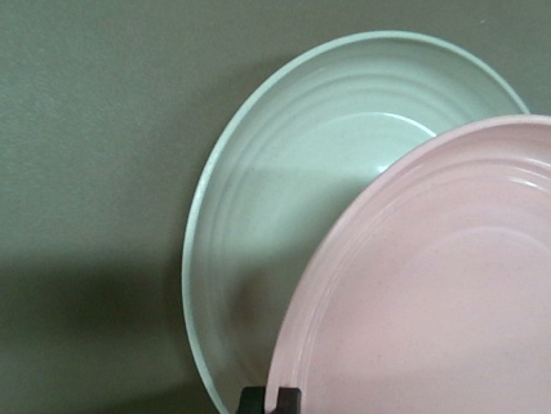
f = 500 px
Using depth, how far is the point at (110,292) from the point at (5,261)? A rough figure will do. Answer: 4 cm
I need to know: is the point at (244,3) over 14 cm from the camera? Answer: yes
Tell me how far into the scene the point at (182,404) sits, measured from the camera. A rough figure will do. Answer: 20 cm
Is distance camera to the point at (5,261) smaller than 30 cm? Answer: yes
